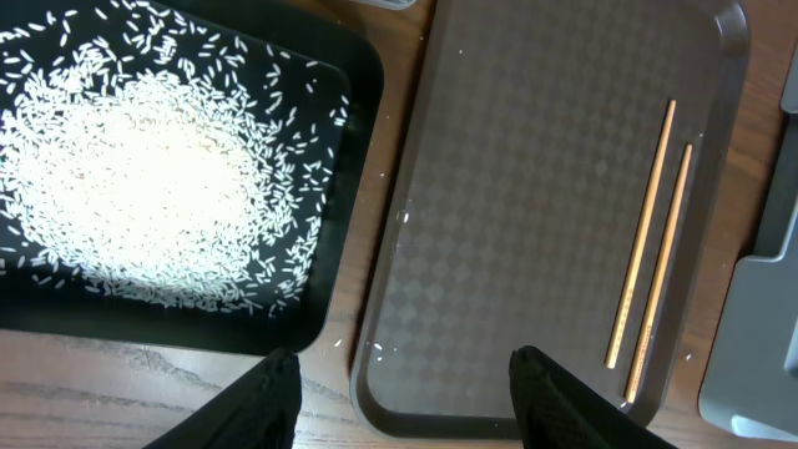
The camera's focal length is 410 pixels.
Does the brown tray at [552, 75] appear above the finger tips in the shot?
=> Yes.
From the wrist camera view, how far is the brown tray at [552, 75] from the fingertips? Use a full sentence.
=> Measured from the fingertips, the brown tray at [552, 75] is 28.5 centimetres away.
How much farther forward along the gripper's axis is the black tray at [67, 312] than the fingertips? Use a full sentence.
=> In the gripper's forward direction, the gap from the tips to the black tray at [67, 312] measures 9.7 centimetres.
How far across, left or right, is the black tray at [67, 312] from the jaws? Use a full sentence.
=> Lining my fingers up with the black tray at [67, 312] takes a sideways move of 17.5 centimetres left.
